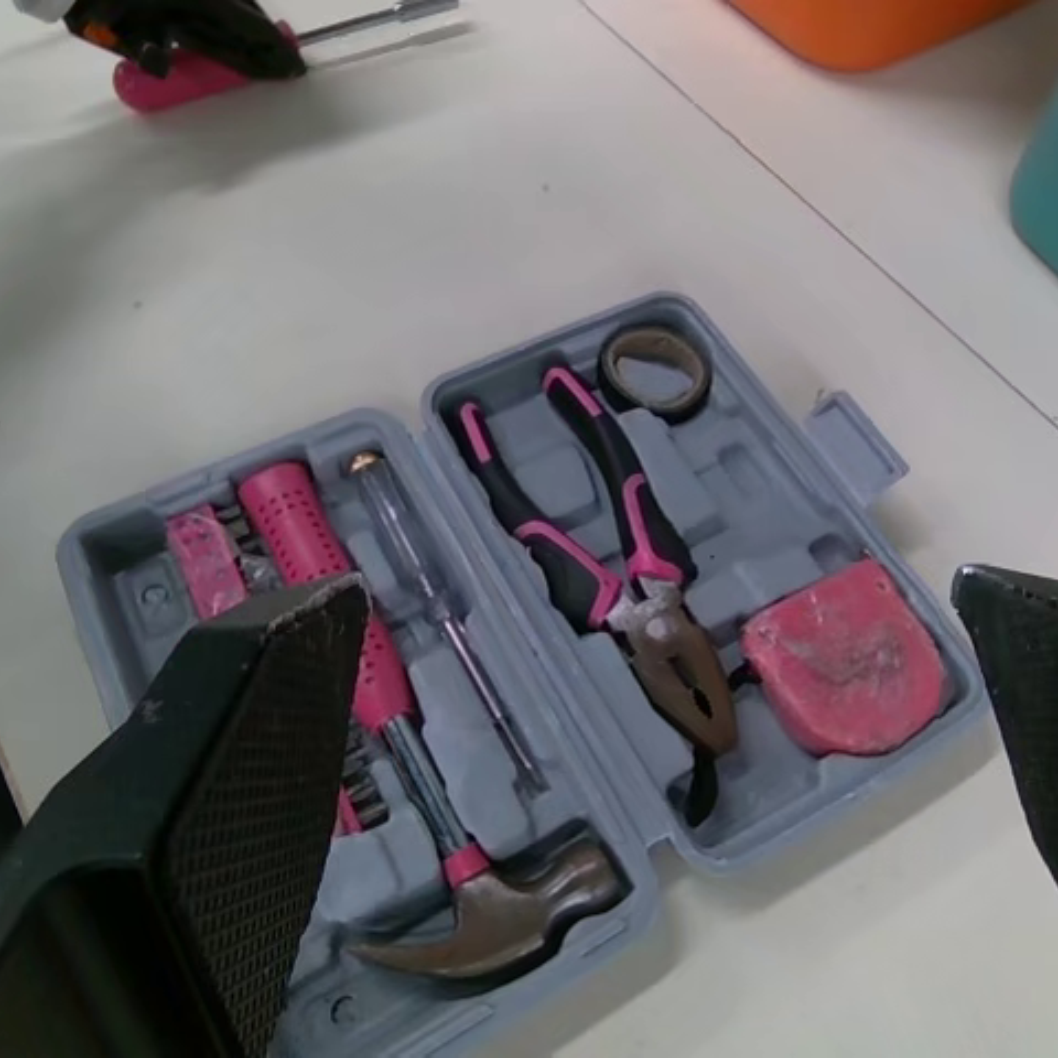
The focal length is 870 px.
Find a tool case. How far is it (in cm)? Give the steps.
Location: (765, 494)
Endpoints: (428, 390), (638, 934)
Span in pixels = sqrt((638 - 428)^2 + (934 - 390)^2) = 583 px
True span ≈ 19.4 cm
Distance from the camera = focal length * true span / span in pixels = 870 * 19.4 / 583 = 29.0 cm
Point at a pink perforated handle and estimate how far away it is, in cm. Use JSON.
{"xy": [281, 501], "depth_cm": 29.0}
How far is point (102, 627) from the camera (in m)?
0.266
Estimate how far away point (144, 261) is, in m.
0.360
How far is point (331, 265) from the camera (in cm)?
36.6
